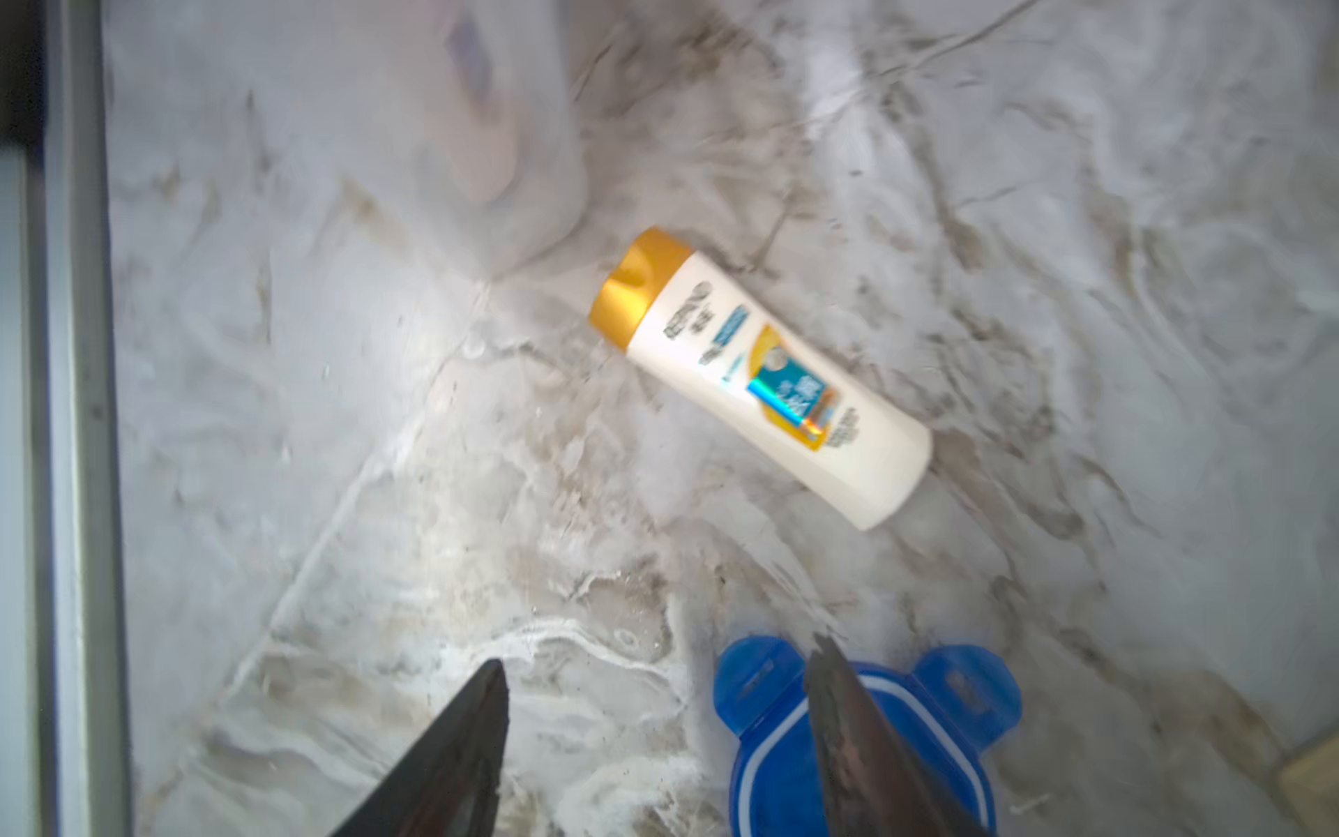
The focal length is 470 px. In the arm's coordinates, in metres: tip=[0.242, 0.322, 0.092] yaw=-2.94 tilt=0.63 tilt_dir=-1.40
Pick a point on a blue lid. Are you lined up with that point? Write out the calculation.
Blue lid: at (955, 704)
Where the gripper would land if lowered straight down: (657, 604)
Gap right in the picture ≈ 0.102 m
Gap up in the picture ≈ -0.030 m
Picture right, in the arm's axes = (cos(yaw), sin(yaw)) = (cos(-2.94), sin(-2.94)) = (-0.980, -0.200)
Picture up, in the arm's axes = (-sin(yaw), cos(yaw)) = (0.200, -0.980)
Move = gap right × picture right + gap up × picture up = 0.102 × (-0.980, -0.200) + (-0.030) × (0.200, -0.980) = (-0.106, 0.009) m
New position = tip + move = (0.242, 0.322) + (-0.106, 0.009) = (0.136, 0.331) m
Length of the move = √((-0.106)² + 0.009²) = 0.106 m
Lined up (within 0.02 m)? 0.106 ≥ 0.02, so no
